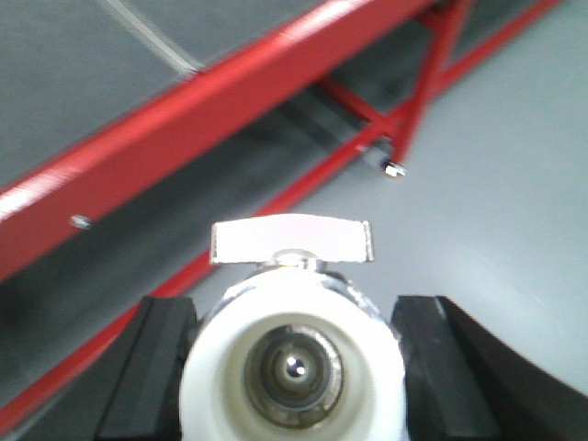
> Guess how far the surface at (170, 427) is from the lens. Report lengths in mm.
90 mm
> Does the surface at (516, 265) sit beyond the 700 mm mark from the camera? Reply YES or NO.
YES
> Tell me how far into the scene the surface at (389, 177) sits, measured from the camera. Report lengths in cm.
153.4 cm
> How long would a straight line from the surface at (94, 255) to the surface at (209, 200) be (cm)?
36.6 cm
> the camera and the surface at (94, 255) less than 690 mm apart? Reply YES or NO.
NO
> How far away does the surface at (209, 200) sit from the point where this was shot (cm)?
144.1 cm
